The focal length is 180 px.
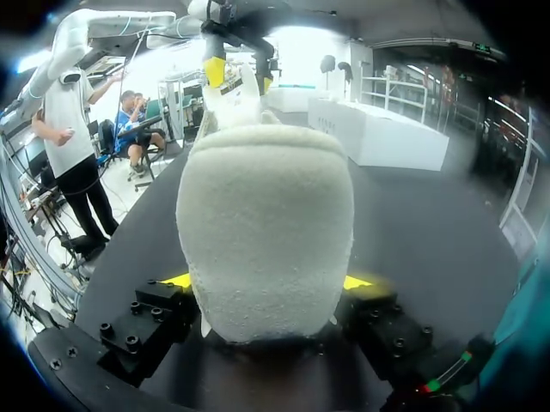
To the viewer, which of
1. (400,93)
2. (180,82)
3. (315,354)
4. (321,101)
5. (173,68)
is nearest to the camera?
(315,354)

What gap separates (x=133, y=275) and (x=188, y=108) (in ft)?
13.940

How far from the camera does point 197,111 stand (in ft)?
10.993

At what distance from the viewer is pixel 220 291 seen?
0.210ft

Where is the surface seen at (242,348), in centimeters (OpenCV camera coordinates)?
(-1.7, 9.3, 9.2)

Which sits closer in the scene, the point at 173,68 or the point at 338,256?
the point at 338,256

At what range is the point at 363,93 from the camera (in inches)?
140.42

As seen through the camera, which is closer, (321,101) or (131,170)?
(321,101)

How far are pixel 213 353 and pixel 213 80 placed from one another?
26.3cm

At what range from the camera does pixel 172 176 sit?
0.972 feet

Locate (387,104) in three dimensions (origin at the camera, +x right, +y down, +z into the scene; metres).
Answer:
(2.533, -2.214, 2.824)

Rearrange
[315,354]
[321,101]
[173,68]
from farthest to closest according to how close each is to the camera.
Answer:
[173,68]
[321,101]
[315,354]

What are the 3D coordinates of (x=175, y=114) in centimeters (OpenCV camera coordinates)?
(-106.7, -105.6, 167.5)

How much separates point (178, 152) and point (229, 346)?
1920 millimetres

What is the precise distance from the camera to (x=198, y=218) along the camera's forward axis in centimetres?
5.8

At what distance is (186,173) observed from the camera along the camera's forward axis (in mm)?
57

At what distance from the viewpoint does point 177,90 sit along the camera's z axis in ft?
5.203

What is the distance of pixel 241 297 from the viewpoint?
0.209 ft

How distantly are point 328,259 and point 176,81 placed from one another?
198.8 centimetres

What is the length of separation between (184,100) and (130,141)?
4.987ft

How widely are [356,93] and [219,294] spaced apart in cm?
511.8

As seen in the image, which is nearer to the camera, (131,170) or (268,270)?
(268,270)

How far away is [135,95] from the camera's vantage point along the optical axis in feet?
5.101
